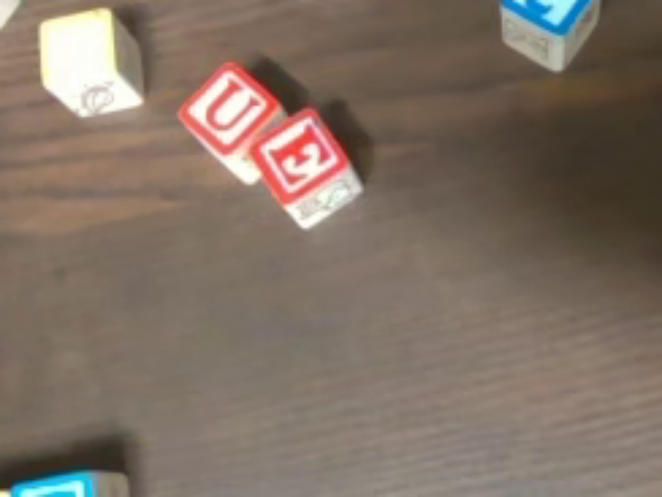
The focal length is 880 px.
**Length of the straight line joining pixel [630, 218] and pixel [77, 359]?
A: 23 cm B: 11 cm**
A

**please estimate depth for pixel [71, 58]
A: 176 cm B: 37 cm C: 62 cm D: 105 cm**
B

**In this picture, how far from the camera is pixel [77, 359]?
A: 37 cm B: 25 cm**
A

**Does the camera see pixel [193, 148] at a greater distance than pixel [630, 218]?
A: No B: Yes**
B

